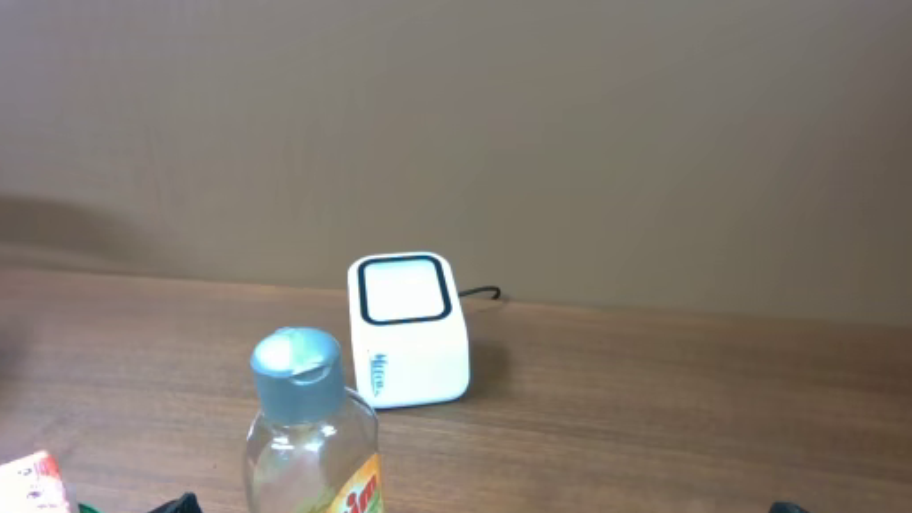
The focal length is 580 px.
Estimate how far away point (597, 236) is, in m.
0.596
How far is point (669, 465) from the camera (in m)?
0.391
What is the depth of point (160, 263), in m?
0.717
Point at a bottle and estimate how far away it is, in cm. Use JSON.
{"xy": [313, 469], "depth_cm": 20.7}
